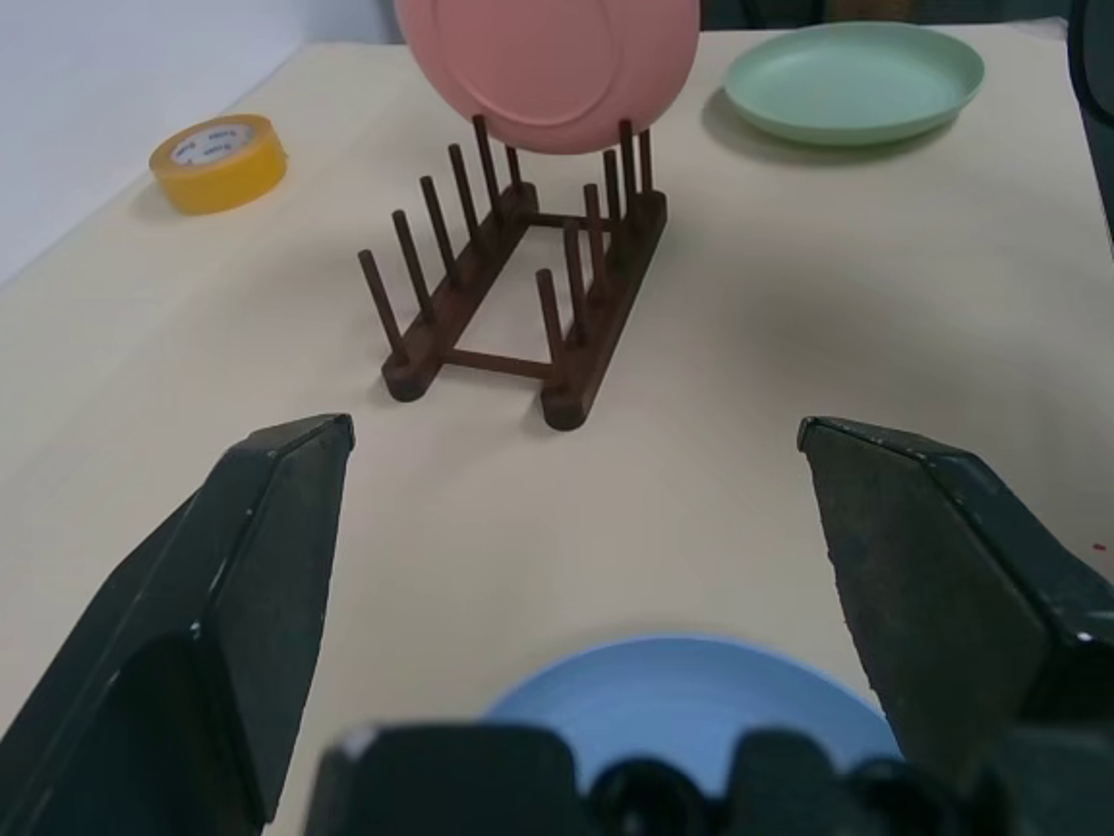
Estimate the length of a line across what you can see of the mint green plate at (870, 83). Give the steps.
Actual size ≈ 18.3 cm
Edges: (724, 83), (981, 83)
Size in pixels = 981 - 724 = 257 px
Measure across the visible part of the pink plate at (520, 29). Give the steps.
Actual size ≈ 15.7 cm
Edges: (403, 29), (697, 29)
Size in pixels = 697 - 403 = 294 px
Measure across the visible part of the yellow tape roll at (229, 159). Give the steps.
Actual size ≈ 10.1 cm
Edges: (163, 190), (277, 138)
Size in pixels = sqrt((277 - 163)^2 + (190 - 138)^2) = 125 px
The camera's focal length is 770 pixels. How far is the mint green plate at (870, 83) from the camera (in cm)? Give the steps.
Distance = focal length * actual size / size in pixels = 770 * 18.3 / 257 = 54.8 cm
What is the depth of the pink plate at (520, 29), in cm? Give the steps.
Distance = focal length * actual size / size in pixels = 770 * 15.7 / 294 = 41.1 cm
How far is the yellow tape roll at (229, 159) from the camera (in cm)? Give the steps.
Distance = focal length * actual size / size in pixels = 770 * 10.1 / 125 = 62.2 cm
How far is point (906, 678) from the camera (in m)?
0.078
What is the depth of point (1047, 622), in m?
0.061
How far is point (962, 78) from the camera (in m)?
0.562
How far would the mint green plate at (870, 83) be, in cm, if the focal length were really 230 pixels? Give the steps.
Distance = focal length * actual size / size in pixels = 230 * 18.3 / 257 = 16.4 cm
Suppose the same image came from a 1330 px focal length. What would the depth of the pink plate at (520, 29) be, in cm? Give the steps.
Distance = focal length * actual size / size in pixels = 1330 * 15.7 / 294 = 71.0 cm
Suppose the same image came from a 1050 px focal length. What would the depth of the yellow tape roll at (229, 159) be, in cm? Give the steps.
Distance = focal length * actual size / size in pixels = 1050 * 10.1 / 125 = 84.8 cm
